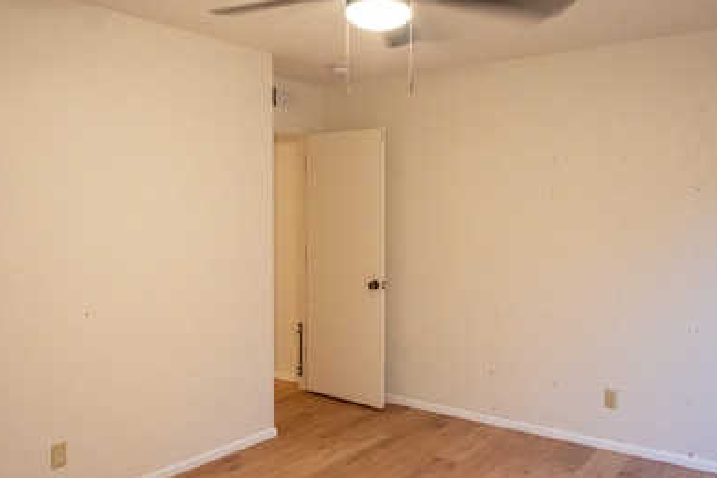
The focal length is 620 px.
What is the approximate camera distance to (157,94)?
320 centimetres

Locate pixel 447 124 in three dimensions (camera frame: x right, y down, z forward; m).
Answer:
(0.62, -0.79, 4.23)

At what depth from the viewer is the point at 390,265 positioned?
15.1ft

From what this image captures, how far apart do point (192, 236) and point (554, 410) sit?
8.04ft

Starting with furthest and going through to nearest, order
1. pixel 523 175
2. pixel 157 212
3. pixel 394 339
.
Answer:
1. pixel 394 339
2. pixel 523 175
3. pixel 157 212

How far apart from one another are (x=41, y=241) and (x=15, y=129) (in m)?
0.49

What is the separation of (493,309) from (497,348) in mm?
258

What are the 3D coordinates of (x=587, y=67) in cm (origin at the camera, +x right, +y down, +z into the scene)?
(137, -102, 363)

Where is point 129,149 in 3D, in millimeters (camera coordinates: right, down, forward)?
(-1136, -443, 3099)

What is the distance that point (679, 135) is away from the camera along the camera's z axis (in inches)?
131

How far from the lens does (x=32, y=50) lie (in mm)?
2730

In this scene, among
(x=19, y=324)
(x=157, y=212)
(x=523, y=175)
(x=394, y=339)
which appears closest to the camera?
(x=19, y=324)

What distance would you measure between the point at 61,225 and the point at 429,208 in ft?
7.86

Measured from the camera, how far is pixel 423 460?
3.53 m

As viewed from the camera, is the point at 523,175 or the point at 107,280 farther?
the point at 523,175

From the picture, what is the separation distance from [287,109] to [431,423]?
2.47 metres

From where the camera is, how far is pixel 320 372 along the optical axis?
478 cm

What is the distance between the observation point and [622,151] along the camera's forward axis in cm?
353

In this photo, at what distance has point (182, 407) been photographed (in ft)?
11.1

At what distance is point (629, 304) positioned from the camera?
3539 mm

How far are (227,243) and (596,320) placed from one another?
224 cm

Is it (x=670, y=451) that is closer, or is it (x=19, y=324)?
(x=19, y=324)

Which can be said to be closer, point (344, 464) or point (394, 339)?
point (344, 464)
